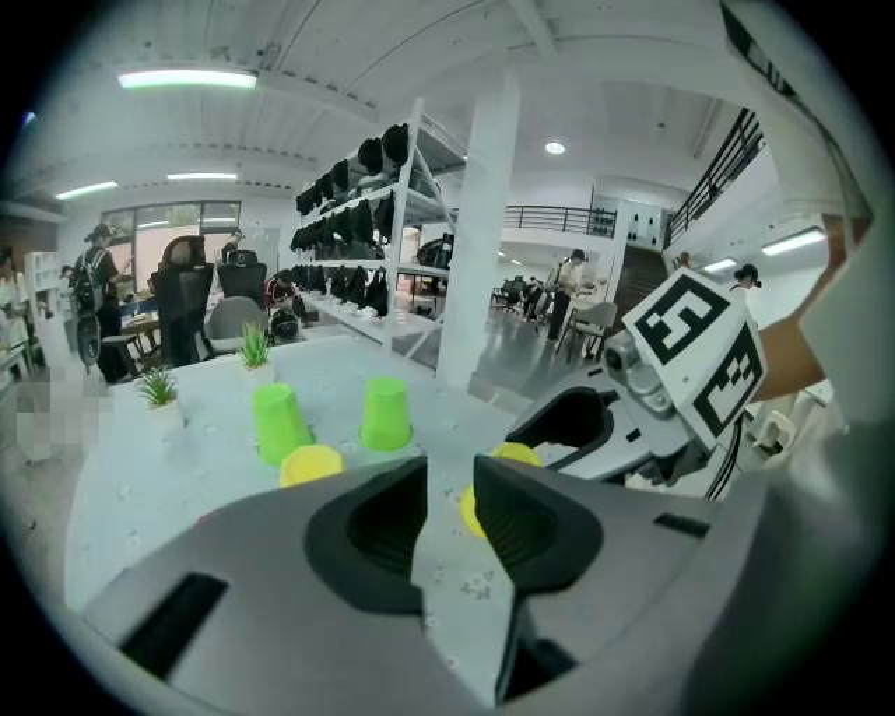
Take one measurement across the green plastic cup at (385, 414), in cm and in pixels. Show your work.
Physical span ≈ 5.3 cm
Opposite edges: (364, 414), (407, 414)
Span in the image = 407 - 364 = 43 px
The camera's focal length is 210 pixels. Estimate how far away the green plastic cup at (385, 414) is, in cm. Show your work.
Distance from the camera = focal length × physical span / span in the image = 210 × 5.3 / 43 = 25.9 cm
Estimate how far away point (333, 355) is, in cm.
48.0
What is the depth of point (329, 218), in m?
1.376
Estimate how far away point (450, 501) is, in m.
0.197
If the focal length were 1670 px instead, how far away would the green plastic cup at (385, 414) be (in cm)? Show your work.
Distance from the camera = focal length × physical span / span in the image = 1670 × 5.3 / 43 = 205.8 cm
